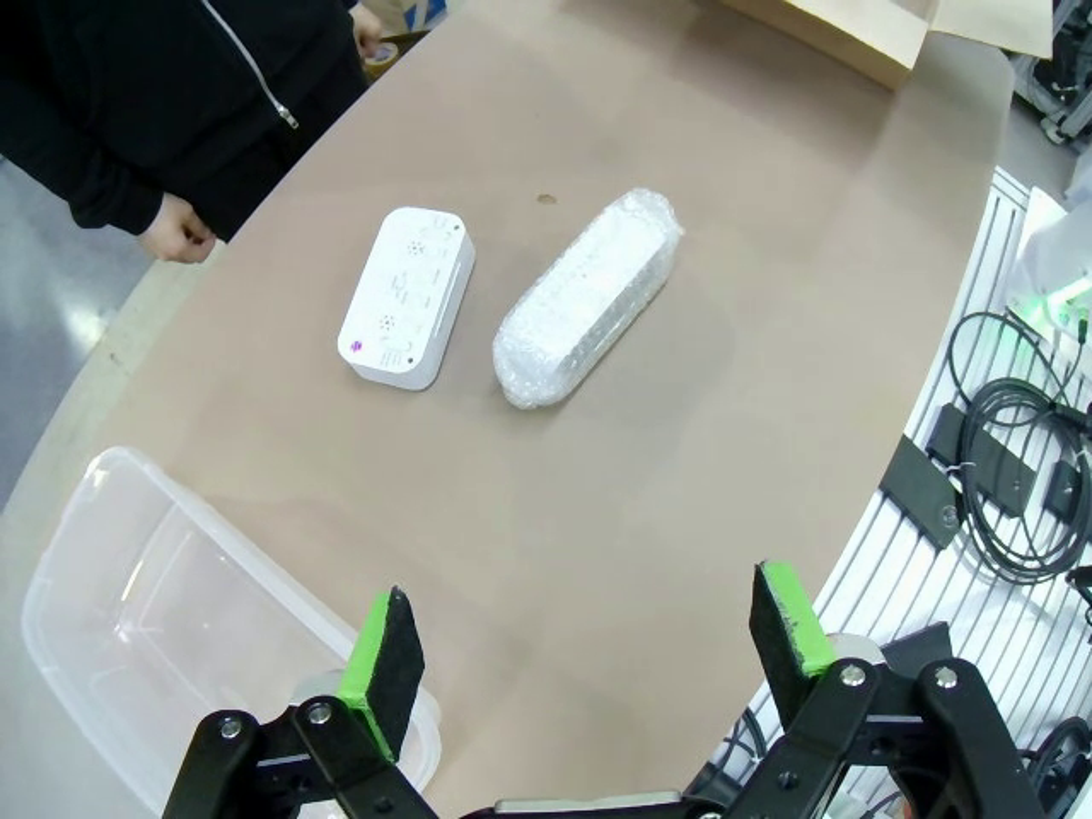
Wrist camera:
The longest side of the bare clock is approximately 142 millimeters.
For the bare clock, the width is 80 millimeters.
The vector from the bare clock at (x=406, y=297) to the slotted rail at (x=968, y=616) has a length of 644 millimeters.
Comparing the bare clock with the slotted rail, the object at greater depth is the slotted rail.
